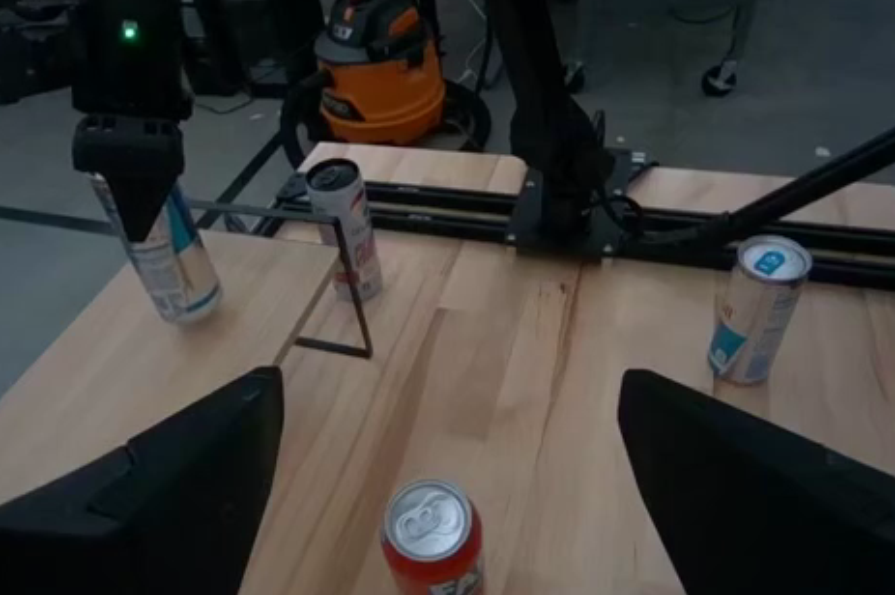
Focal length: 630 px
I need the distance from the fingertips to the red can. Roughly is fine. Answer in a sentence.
The gap between the jaw tips and the red can is about 30 cm.
